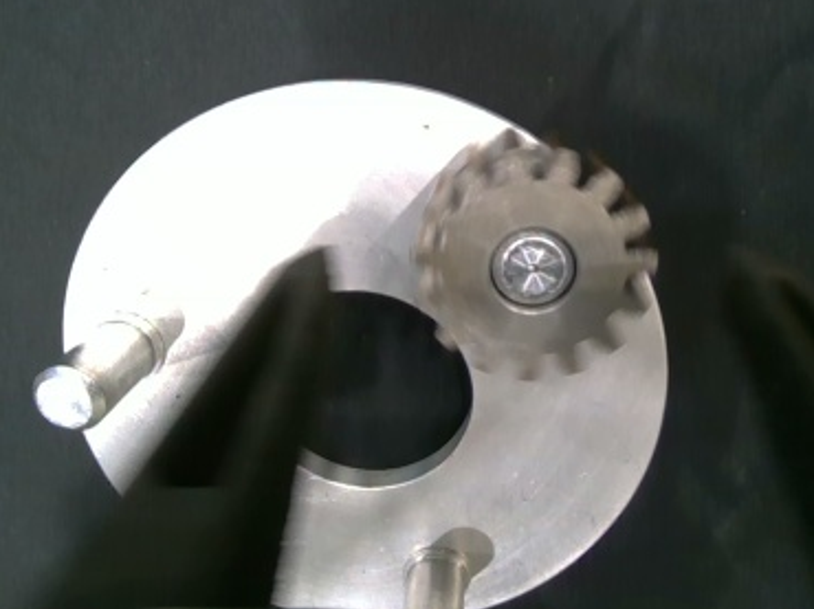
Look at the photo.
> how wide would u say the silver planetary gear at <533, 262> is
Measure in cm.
roughly 3.8 centimetres
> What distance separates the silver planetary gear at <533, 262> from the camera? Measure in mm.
roughly 114 millimetres
